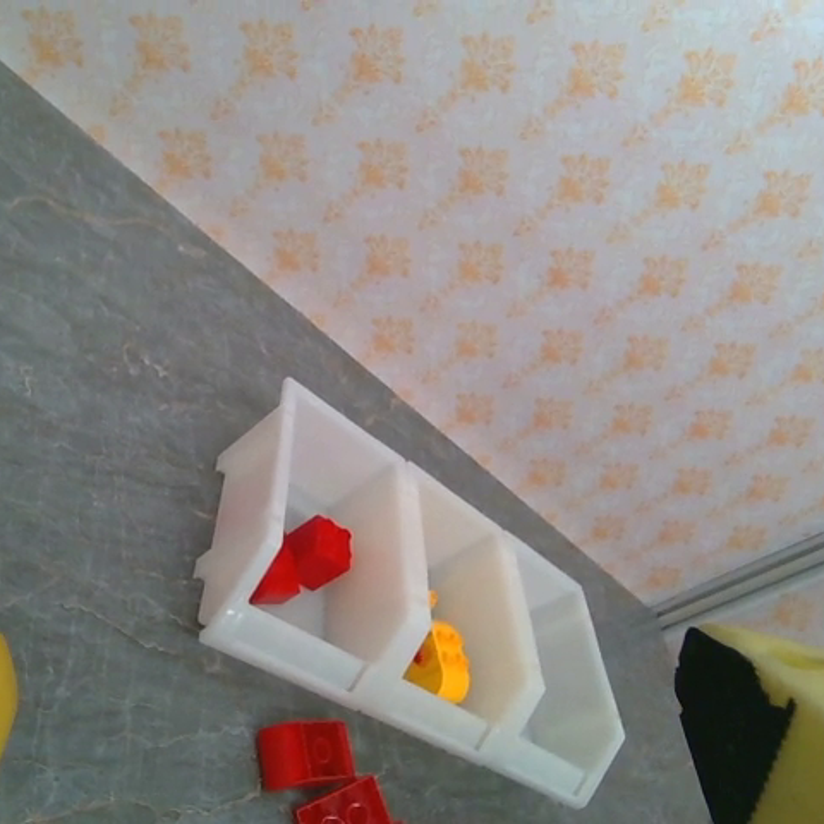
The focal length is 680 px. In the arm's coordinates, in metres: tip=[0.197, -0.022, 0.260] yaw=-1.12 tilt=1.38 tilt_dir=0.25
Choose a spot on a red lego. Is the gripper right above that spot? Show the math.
Red lego: pixel (301, 754)
Going straight down, the gripper lands: left of the image
Offset right in the image ~ 0.194 m
Offset up in the image ~ 0.106 m
Image right, in the arm's axes = (cos(yaw), sin(yaw)) = (cos(-1.12), sin(-1.12)) = (0.436, -0.900)
Image up, in the arm's axes = (-sin(yaw), cos(yaw)) = (0.900, 0.436)
Move = offset right * image right + offset up * image up = 0.194 * (0.436, -0.900) + 0.106 * (0.900, 0.436) = (0.180, -0.128) m
Target = tip + move = (0.197, -0.022) + (0.180, -0.128) = (0.377, -0.150) m
Distance to move = sqrt(0.180**2 + (-0.128)**2) = 0.221 m
Lined up (within 0.02 m)? 0.221 >= 0.02, so no
